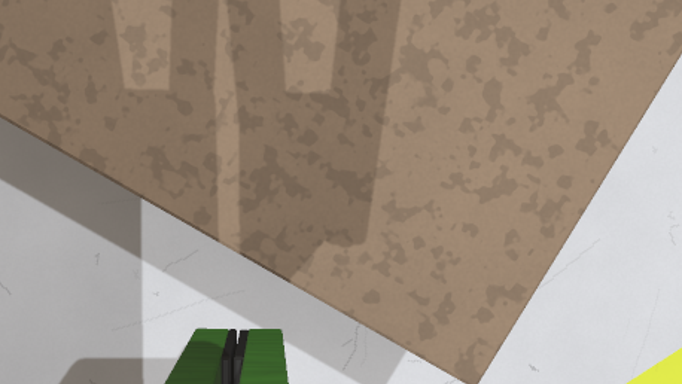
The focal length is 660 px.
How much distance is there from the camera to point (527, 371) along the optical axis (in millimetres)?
204

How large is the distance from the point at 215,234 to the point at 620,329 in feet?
0.45

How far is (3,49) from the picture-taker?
0.12 meters

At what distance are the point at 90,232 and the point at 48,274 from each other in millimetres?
18

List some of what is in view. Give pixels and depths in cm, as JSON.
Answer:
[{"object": "box", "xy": [317, 73], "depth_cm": 12.6}]

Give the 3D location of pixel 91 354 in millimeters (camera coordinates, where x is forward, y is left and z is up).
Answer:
(194, 75, -49)

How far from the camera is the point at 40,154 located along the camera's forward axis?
0.19 meters

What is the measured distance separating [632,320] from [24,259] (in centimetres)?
18.1

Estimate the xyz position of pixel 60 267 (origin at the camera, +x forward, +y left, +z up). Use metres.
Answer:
(0.190, 0.083, -0.022)

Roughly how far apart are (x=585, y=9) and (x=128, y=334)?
15.0 centimetres

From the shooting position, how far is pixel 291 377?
0.653 feet

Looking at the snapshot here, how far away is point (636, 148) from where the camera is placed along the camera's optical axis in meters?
0.20

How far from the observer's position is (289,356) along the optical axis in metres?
0.20

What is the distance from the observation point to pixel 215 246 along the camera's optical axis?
7.60 inches

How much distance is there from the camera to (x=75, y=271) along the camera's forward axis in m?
0.19
